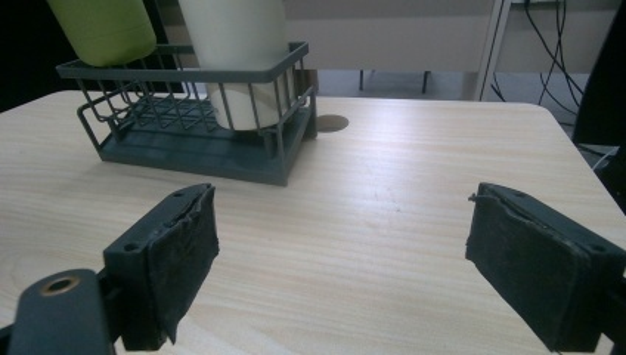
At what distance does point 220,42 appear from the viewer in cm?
24.2

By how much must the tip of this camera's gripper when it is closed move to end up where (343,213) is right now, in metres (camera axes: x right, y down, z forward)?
(0.016, 0.023, 0.145)

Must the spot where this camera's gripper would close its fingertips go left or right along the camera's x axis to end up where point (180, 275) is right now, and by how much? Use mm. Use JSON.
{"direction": "left", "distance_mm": 40}

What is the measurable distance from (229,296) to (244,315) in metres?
0.018

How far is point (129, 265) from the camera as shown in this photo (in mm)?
62

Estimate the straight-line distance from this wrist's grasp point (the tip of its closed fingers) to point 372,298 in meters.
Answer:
0.108

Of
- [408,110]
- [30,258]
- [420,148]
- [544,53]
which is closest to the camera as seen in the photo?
[30,258]

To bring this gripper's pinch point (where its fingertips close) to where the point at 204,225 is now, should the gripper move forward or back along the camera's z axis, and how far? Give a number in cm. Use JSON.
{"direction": "back", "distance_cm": 2.4}

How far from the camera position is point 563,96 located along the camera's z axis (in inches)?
61.56

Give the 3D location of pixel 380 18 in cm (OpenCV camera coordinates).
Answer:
(29.9, -70.0, 141.2)

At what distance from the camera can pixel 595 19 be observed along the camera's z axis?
1196 mm

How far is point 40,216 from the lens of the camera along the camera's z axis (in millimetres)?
283

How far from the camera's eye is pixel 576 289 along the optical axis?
0.062 meters

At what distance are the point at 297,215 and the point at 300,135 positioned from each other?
98mm

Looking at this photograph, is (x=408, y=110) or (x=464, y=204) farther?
(x=408, y=110)

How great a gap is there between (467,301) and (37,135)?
1.775ft

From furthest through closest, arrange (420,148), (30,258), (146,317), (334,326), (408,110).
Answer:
(408,110), (420,148), (30,258), (334,326), (146,317)

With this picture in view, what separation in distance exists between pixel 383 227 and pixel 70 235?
0.251 meters

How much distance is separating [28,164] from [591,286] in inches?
19.09

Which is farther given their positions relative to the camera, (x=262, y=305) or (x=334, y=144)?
(x=334, y=144)

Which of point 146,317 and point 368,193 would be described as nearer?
point 146,317

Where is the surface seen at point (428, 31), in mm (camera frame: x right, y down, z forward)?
(506, -631, 1388)

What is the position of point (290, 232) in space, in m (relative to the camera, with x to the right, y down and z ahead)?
(-0.017, 0.042, 0.244)

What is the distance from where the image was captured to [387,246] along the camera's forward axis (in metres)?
0.226

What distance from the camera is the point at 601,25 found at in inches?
47.23

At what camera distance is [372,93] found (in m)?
2.168

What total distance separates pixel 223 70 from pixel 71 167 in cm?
23.6
